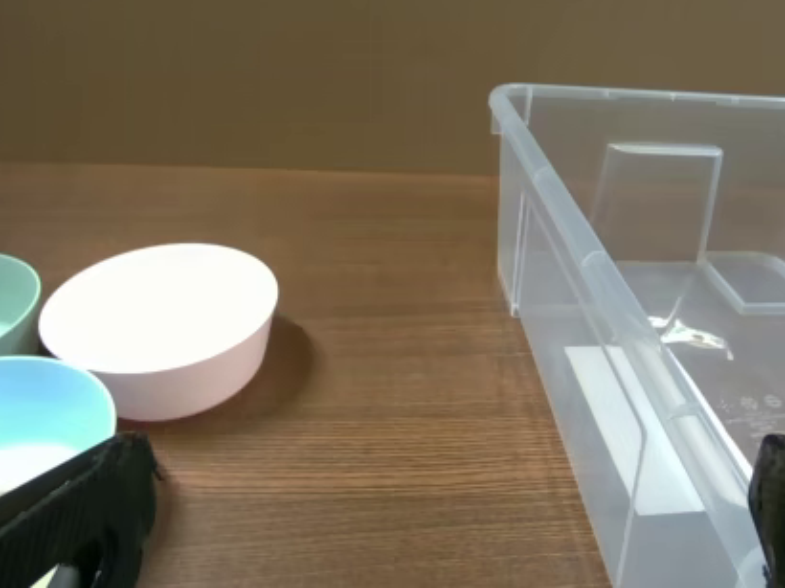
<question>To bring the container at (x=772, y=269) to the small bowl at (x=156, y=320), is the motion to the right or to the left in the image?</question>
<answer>Left</answer>
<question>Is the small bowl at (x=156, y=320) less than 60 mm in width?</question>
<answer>No</answer>
